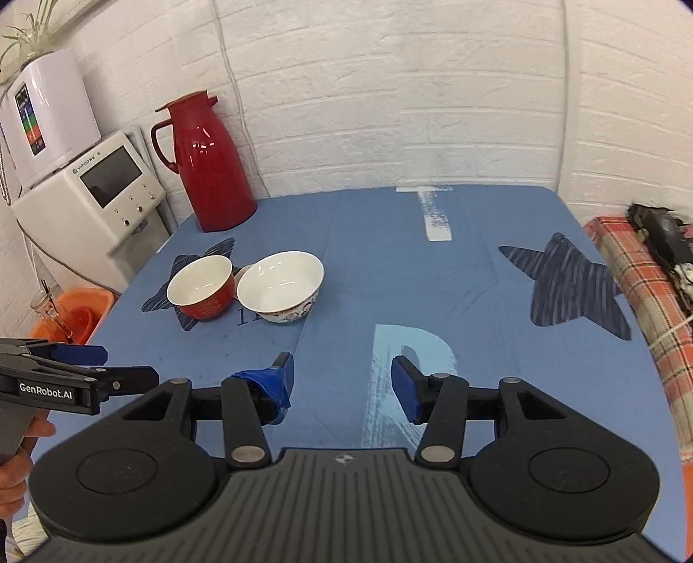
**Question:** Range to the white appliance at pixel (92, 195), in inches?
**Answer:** 20.3 inches

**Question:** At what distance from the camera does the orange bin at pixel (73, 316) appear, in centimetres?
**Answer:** 65.6 centimetres

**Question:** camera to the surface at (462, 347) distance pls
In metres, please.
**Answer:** 0.334 metres

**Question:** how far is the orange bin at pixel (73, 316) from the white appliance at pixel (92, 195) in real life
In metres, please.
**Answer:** 0.381 metres

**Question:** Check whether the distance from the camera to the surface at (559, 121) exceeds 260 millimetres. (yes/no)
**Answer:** yes

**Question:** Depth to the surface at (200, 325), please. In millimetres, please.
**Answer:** 430 millimetres

